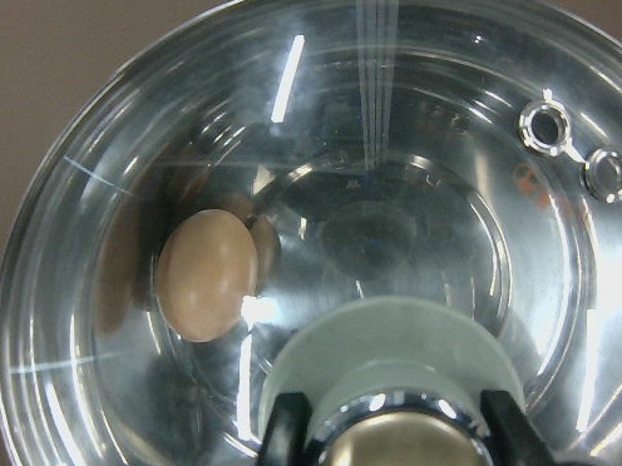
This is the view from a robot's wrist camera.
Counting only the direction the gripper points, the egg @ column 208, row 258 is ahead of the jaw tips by 8.5 cm.
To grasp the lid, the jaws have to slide right.
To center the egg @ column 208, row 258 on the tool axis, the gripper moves 7.0 cm to the left and 3.0 cm up.
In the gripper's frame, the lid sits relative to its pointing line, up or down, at 5.0 cm up.
